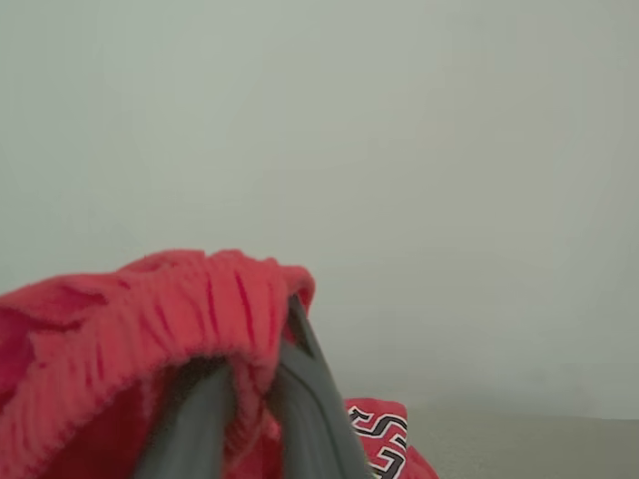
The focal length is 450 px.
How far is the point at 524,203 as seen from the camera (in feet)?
2.463

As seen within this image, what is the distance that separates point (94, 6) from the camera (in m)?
0.502

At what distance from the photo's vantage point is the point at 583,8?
0.666 metres

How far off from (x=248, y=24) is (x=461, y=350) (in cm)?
63.8

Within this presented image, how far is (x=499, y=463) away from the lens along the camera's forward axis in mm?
489

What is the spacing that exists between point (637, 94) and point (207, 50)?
65.3cm

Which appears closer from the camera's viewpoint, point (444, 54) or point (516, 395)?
point (444, 54)

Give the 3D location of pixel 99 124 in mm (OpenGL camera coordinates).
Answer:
(-284, 149, -541)

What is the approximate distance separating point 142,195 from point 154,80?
0.496 ft

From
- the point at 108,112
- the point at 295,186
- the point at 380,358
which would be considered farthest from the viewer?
the point at 380,358

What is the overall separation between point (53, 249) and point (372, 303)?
495 mm

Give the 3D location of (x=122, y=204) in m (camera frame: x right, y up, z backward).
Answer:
(-0.272, 0.049, -0.579)

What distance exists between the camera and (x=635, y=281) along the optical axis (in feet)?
2.860

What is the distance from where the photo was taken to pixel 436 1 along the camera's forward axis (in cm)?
61.0

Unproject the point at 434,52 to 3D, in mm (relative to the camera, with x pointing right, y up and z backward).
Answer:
(152, 254, -632)

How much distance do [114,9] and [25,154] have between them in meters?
0.213

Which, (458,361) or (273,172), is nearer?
(273,172)

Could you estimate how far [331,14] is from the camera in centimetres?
58.2

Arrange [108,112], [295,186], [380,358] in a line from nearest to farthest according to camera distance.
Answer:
1. [108,112]
2. [295,186]
3. [380,358]

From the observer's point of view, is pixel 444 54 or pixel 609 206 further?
pixel 609 206

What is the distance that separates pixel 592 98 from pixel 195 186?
1.990ft

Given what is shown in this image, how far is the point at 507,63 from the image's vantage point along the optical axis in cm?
66.4

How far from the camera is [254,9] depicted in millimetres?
554
